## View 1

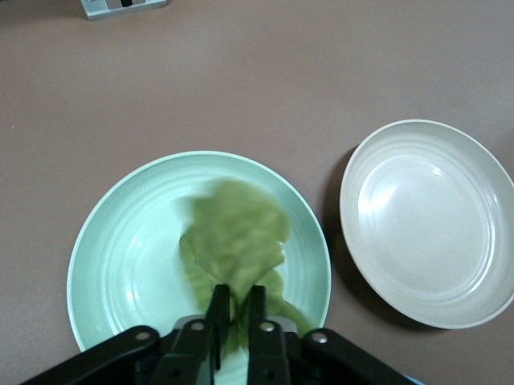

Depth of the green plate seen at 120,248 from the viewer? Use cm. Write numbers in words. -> Twenty-five centimetres
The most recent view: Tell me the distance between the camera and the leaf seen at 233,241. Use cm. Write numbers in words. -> Sixteen centimetres
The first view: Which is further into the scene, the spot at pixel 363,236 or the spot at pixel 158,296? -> The spot at pixel 363,236
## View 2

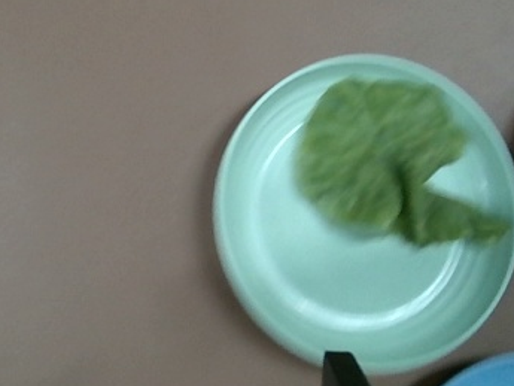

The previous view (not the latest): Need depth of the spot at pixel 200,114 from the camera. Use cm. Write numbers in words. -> Thirty centimetres
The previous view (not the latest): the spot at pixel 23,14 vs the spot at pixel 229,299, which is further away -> The spot at pixel 23,14
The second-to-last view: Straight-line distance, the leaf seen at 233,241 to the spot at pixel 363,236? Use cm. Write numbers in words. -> Seventeen centimetres
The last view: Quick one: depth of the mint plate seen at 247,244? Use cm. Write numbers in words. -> Thirty-seven centimetres
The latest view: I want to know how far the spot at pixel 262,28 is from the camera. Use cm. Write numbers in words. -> Forty centimetres
